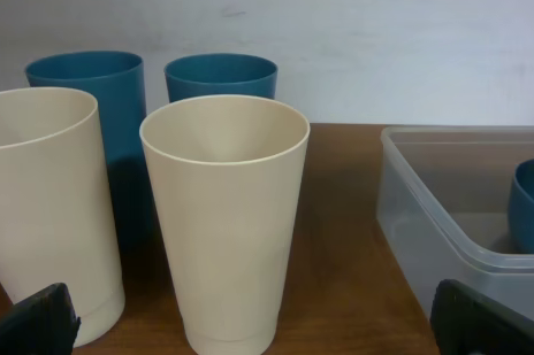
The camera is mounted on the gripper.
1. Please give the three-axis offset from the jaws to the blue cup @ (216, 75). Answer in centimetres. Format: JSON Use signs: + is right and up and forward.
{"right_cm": -3.6, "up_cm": 0.2, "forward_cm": 26.4}
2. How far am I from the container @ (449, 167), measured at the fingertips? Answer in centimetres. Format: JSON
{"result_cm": 35.6}
